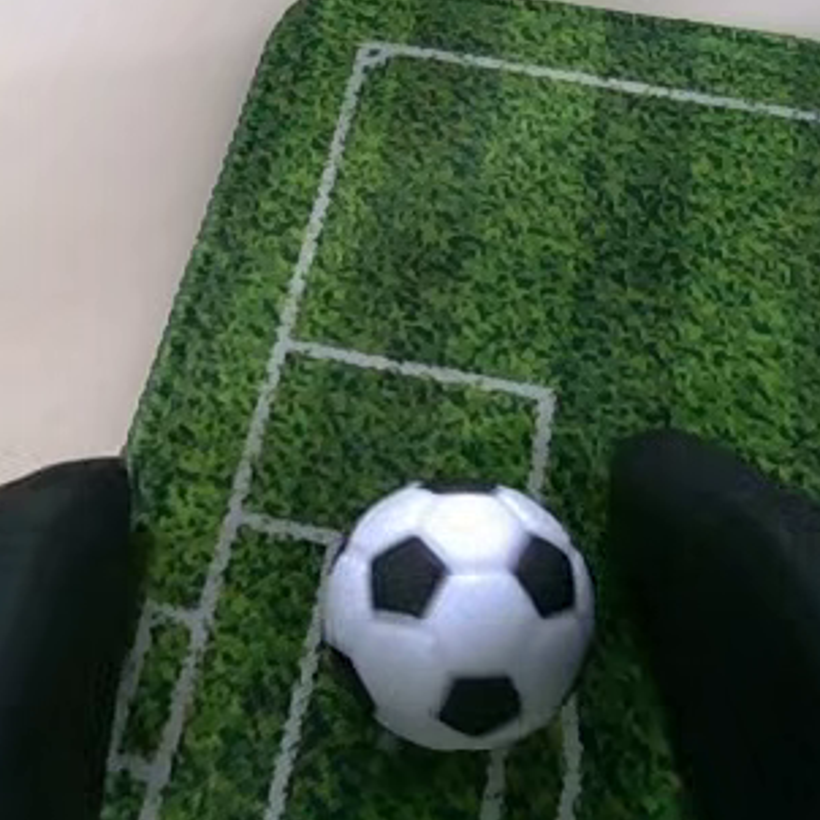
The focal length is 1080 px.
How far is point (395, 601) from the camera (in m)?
0.09
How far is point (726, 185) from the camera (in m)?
0.13
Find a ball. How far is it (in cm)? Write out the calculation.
Pixel: (454, 609)
Endpoints: (319, 617), (593, 617)
Size in pixels = 593 - 319 = 274 px
True size ~ 2.3 cm
Depth = focal length * true size / size in pixels = 1080 * 2.3 / 274 = 9.1 cm
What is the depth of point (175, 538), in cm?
10.3
